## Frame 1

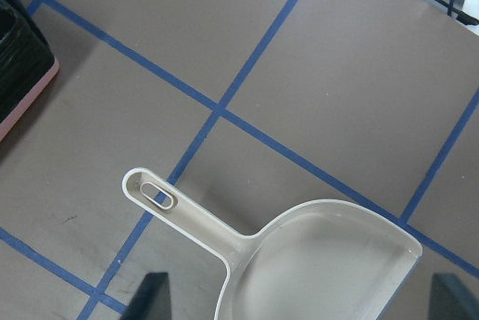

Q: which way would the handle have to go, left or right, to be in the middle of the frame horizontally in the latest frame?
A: right
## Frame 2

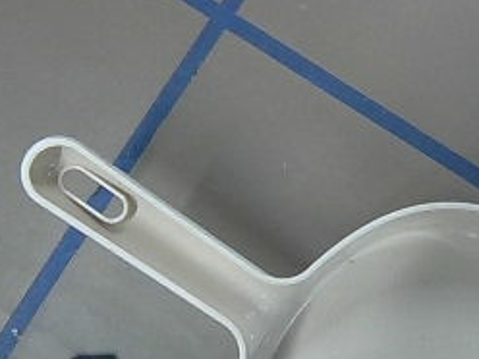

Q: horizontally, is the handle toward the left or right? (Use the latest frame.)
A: left
